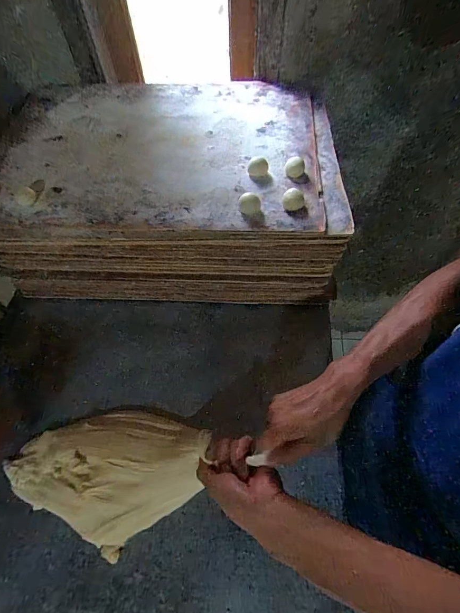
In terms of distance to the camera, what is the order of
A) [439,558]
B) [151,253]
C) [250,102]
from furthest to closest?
[250,102]
[151,253]
[439,558]

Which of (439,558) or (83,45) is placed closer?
(439,558)

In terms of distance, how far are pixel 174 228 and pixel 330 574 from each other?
457 mm

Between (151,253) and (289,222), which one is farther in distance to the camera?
(151,253)

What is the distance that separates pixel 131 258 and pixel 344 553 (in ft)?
1.60

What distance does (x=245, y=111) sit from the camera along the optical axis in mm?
633

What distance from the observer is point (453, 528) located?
1.100 feet

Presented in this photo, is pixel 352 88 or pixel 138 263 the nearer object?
pixel 138 263

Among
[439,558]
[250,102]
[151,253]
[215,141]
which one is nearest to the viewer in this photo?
[439,558]

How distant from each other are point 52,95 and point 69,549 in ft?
2.77

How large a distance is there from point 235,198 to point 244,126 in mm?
191

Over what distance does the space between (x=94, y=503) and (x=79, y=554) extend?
7.8 centimetres

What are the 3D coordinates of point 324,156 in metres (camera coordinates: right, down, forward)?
(0.165, -0.265, 0.567)

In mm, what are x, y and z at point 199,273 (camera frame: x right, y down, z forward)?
(-54, -59, 569)

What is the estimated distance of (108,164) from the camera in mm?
570

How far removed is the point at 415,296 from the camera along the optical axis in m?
0.42

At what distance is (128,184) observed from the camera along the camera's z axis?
0.54m

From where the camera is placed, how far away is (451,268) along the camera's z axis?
0.42 meters

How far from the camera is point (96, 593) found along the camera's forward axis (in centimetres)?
41.6

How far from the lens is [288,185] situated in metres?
0.52

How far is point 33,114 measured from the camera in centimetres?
65.3

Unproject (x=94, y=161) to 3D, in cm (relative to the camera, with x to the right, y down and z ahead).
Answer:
(-25.0, -27.0, 58.9)

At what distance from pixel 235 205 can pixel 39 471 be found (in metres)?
0.49
